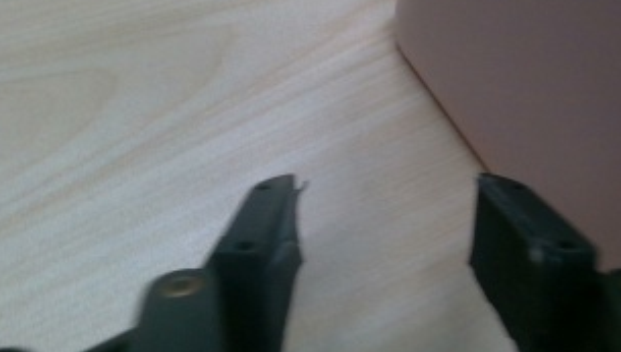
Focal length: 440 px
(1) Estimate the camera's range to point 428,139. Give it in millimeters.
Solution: 153 mm.
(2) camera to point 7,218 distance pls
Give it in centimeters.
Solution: 14 cm.
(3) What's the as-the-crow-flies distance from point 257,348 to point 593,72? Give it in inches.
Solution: 4 in.
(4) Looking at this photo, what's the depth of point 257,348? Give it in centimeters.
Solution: 7 cm.
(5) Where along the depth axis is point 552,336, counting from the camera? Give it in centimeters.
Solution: 7 cm.
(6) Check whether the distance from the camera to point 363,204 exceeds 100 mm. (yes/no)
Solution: Yes.
